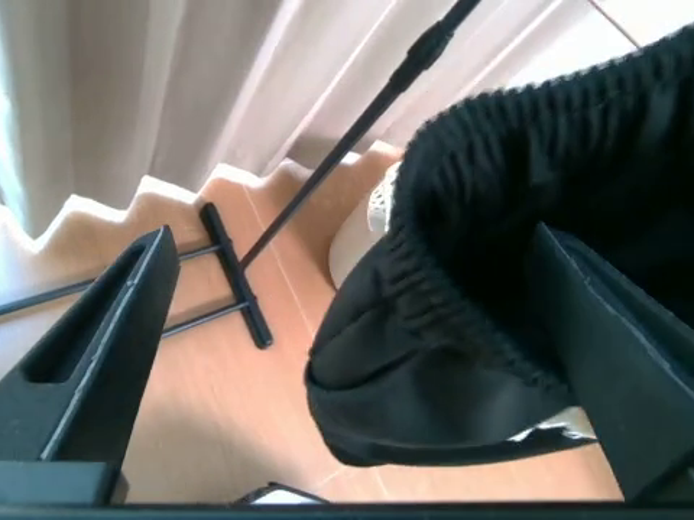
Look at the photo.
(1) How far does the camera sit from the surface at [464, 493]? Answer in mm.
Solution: 1249
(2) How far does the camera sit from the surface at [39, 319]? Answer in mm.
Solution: 936
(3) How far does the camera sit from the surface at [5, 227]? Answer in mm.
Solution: 973
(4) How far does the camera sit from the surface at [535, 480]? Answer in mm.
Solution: 1359
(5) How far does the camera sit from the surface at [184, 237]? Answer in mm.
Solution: 1161
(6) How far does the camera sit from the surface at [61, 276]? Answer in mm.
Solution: 988
